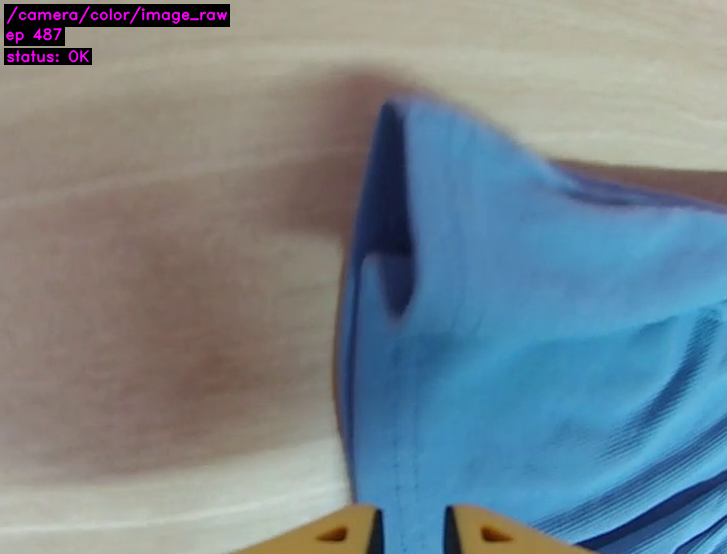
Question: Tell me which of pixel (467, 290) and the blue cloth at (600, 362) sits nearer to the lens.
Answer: pixel (467, 290)

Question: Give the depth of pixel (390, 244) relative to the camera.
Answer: 13.7 centimetres

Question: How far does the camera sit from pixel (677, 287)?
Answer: 13.9 centimetres

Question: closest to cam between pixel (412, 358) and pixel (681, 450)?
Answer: pixel (412, 358)

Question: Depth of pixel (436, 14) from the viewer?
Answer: 14.6 centimetres

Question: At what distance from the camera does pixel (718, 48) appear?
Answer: 18.0 centimetres

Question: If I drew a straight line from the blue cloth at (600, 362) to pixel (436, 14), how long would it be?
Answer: 12.1 centimetres

